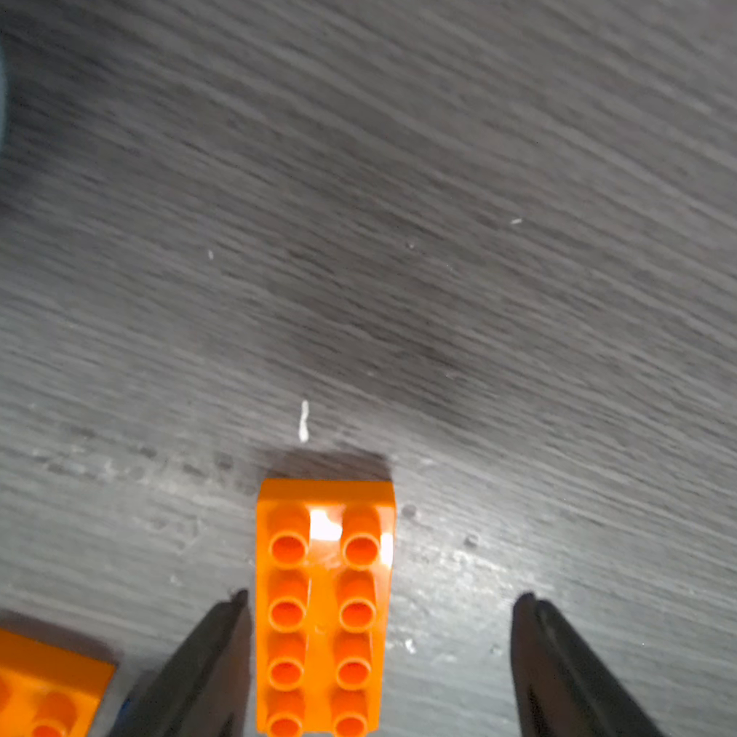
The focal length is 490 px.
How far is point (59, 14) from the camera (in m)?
0.089
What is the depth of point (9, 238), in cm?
9.8
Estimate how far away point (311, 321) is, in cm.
10.7
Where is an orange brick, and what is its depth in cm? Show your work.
Pixel: (324, 558)
Edge pixels: (319, 731), (326, 481)
Size in the image = sqrt((326 - 319)**2 + (731 - 481)**2) = 250 px
Real size ~ 6.1 cm
Distance = focal length * real size / size in the image = 490 * 6.1 / 250 = 12.0 cm
